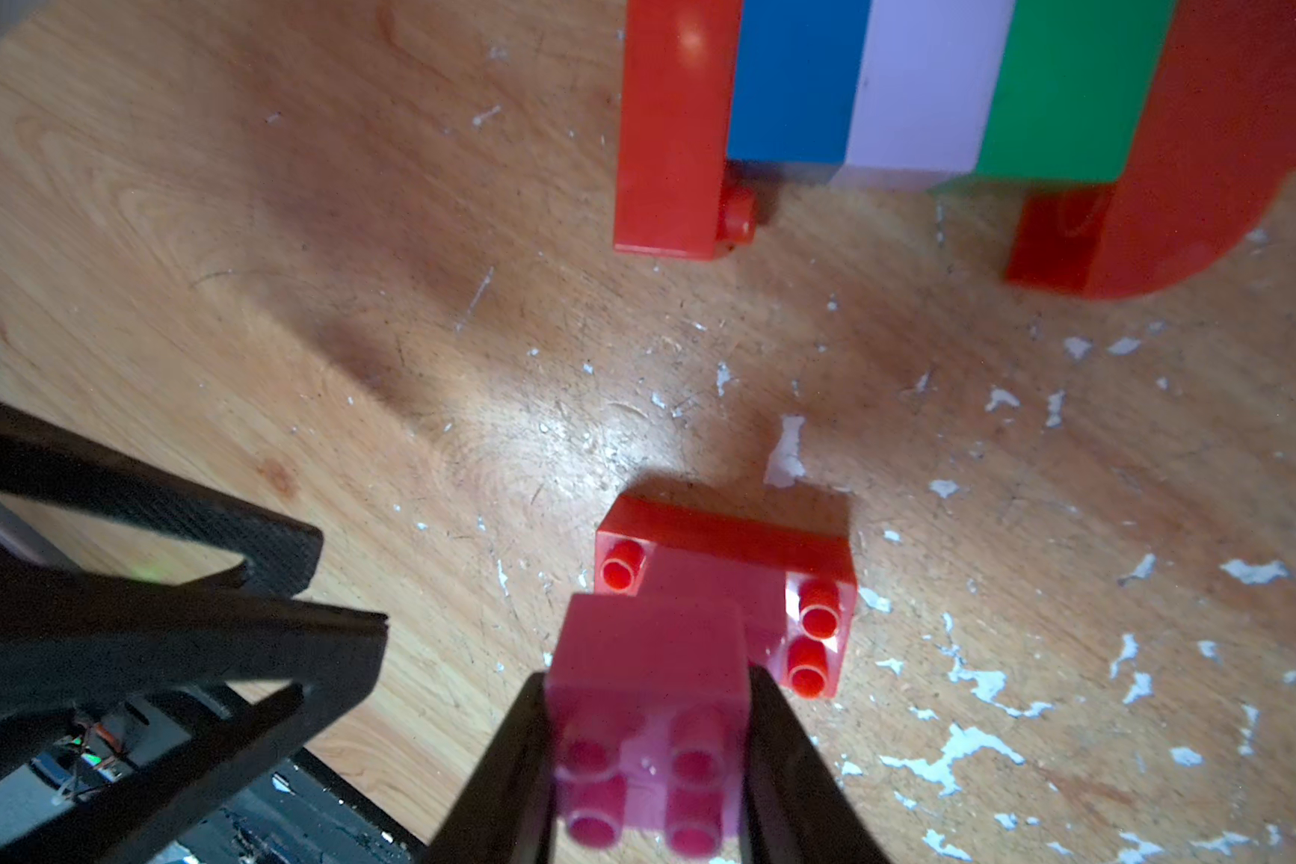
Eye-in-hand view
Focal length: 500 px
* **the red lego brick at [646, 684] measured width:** 3.0 cm
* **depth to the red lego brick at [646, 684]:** 7.6 cm
